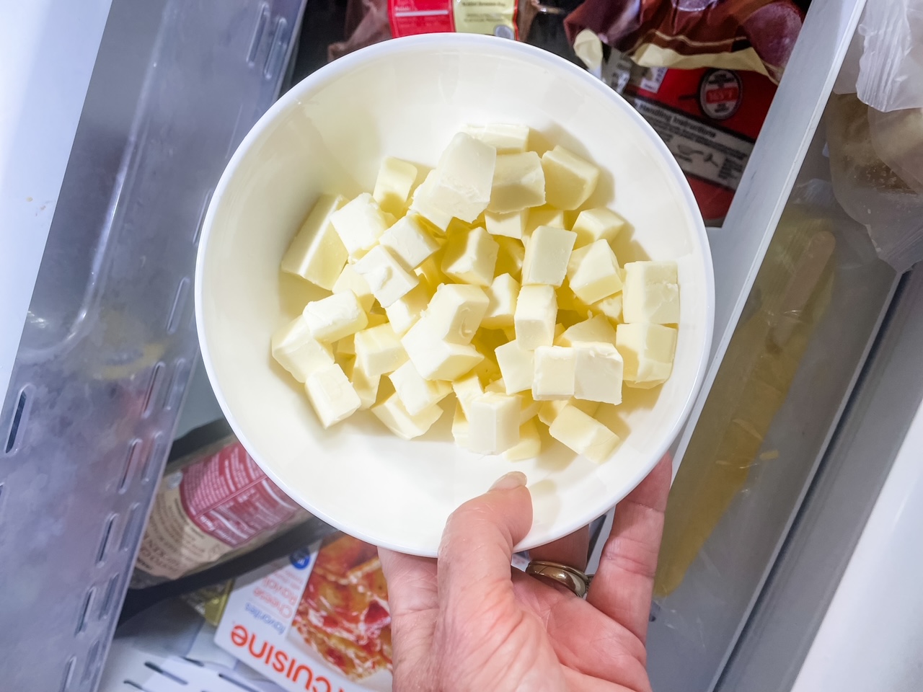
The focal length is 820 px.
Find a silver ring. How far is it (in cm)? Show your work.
Pixel: (561, 576)
Opposite edges: (529, 563), (589, 586)
Size in the image = sqrt((589 - 529)^2 + (586 - 563)^2) = 64 px
Actual size ≈ 2.2 cm
Distance from the camera = focal length * actual size / size in the image = 820 * 2.2 / 64 = 28.2 cm
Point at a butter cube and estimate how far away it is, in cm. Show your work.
Pixel: (317, 246)
Opposite edges: (310, 282), (329, 194)
Size in the image = sqrt((329 - 310)^2 + (282 - 194)^2) = 90 px
Actual size ≈ 2.8 cm
Distance from the camera = focal length * actual size / size in the image = 820 * 2.8 / 90 = 25.5 cm
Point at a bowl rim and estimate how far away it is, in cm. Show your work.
Pixel: (462, 45)
Opposite edges: (270, 107), (676, 435)
Size in the image = sqrt((676 - 270)^2 + (435 - 107)^2) = 522 px
Actual size ≈ 14.4 cm
Distance from the camera = focal length * actual size / size in the image = 820 * 14.4 / 522 = 22.6 cm
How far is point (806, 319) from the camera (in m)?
0.279
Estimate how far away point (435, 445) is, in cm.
26.2
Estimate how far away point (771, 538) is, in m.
0.288
